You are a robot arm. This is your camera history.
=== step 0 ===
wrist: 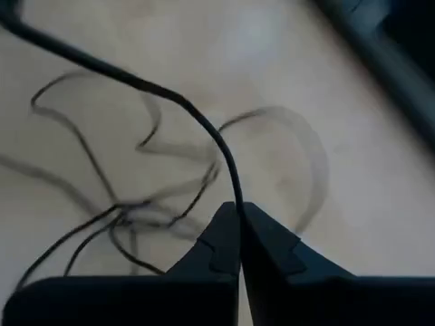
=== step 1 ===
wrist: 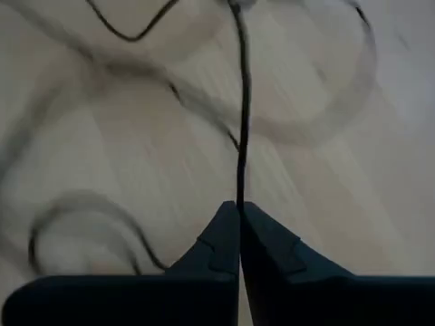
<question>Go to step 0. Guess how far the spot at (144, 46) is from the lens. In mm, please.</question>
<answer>235</answer>
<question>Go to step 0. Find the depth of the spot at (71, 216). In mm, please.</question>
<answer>172</answer>
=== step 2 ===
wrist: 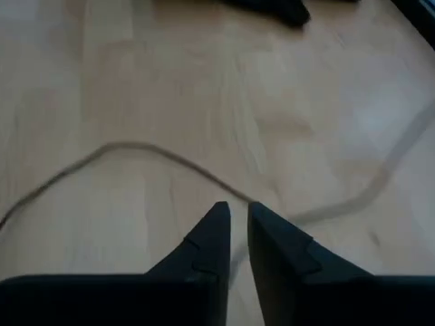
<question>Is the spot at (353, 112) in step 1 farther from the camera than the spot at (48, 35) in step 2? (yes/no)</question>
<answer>No.</answer>
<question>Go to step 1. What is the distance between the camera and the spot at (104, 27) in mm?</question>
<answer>177</answer>
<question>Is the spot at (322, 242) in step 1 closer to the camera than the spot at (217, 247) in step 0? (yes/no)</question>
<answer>No.</answer>
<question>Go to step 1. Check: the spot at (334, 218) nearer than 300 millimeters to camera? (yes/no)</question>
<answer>Yes.</answer>
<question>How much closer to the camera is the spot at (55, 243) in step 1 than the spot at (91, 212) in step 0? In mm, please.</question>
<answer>36</answer>
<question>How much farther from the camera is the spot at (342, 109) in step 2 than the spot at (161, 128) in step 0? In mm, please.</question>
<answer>36</answer>
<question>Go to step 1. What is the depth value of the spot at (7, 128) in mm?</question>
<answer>152</answer>
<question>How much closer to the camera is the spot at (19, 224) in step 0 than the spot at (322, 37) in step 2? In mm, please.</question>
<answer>135</answer>
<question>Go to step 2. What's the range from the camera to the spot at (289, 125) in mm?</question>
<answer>231</answer>
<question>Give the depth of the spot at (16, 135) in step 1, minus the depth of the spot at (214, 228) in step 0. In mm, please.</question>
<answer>71</answer>
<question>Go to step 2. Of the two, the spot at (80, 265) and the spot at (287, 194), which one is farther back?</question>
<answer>spot at (287, 194)</answer>
